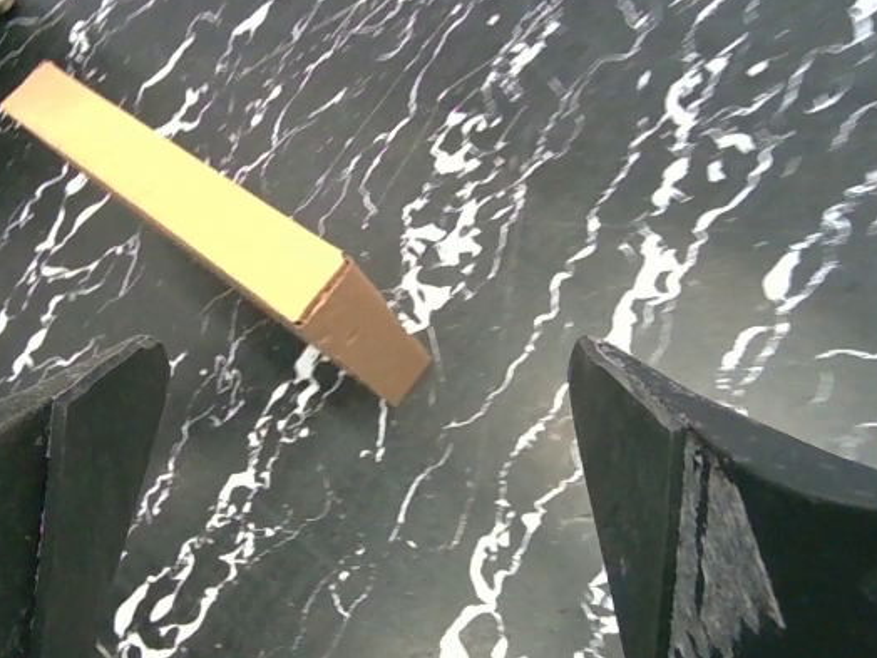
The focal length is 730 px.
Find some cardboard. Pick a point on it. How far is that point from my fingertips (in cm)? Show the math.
Where the fingertips would meet: pixel (363, 353), depth ≈ 14.9 cm
Cardboard: pixel (260, 250), depth ≈ 27.0 cm
Forward = object depth - fingertip depth = 27.0 - 14.9 = 12.1 cm
Right of the fingertips ≈ -4.5 cm
Down from the fingertips ≈ -2.4 cm
Distance = √(forward² + right² + down²) = √(12.1² + (-4.5)² + (-2.4)²) = 13.1 cm
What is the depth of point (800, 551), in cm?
6.5
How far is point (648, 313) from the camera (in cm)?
35.6
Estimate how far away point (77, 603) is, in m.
0.11
